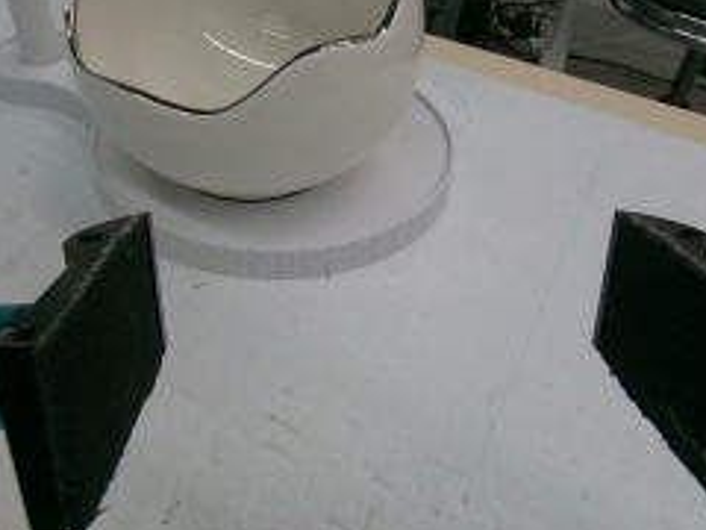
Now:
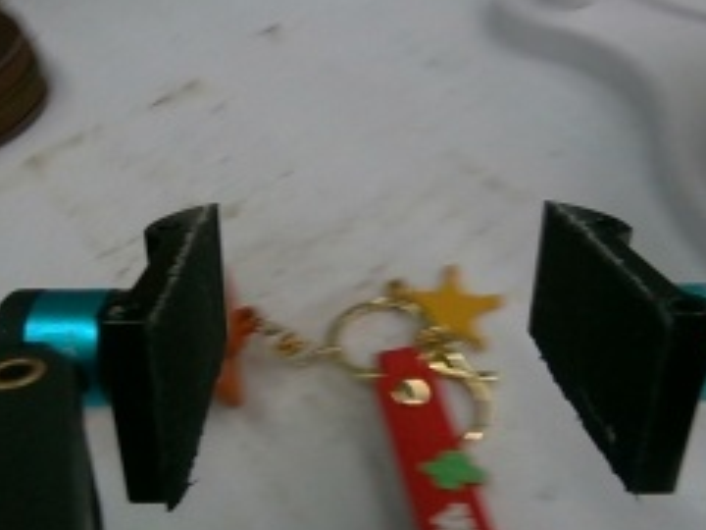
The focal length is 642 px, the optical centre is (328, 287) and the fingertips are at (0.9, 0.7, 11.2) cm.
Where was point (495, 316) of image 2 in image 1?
out of view
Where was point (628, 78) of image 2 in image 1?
[82, 110]
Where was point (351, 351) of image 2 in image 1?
out of view
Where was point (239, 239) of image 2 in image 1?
out of view
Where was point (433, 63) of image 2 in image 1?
out of view
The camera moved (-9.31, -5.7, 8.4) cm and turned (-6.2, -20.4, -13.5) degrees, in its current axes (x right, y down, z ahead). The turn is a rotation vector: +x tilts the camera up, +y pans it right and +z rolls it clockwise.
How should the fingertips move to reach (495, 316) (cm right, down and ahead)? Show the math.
In image 1: out of view, so can't triangulate
Estimated depth ≈ 18.6 cm
Right of the camera = (x - centre x) × depth / focal length = (495 - 328) × 18.6 / 642 = 4.8 cm
Down from the camera = (y - centre y) × depth / focal length = (316 - 287) × 18.6 / 642 = 0.8 cm
Offset = (right, down, depth) - fingertips = (4.8, 0.8, 18.6) - (0.9, 0.7, 11.2) = (3.9, 0.1, 7.4) cm
Between the fingers? no
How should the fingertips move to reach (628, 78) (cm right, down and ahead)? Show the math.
In image 1: (82, 110)
Lens distortion: small
Corrected for the turn = (82, 110) rotated by (6.2, 20.4, 13.5) degrees = (370, 19)
Parallax in x = 370 - 628 = -258 px
Pixels from centre = 370 - 328 = 42 px
Depth = (focal length × move right - pixels from centre × move ahead) / parallax = (642 × (-9.31) - 42 × 8.4) / (-258) = (-5977.02 - 352.8) / (-258) = -6329.82 / (-258) = 24.5 cm
Right of the camera = (x - centre x) × depth / focal length = (628 - 328) × 24.5 / 642 = 11.4 cm
Down from the camera = (y - centre y) × depth / focal length = (78 - 287) × 24.5 / 642 = -8.0 cm
Offset = (right, down, depth) - fingertips = (11.4, -8.0, 24.5) - (0.9, 0.7, 11.2) = (10.5, -8.7, 13.3) cm
Between the fingers? no
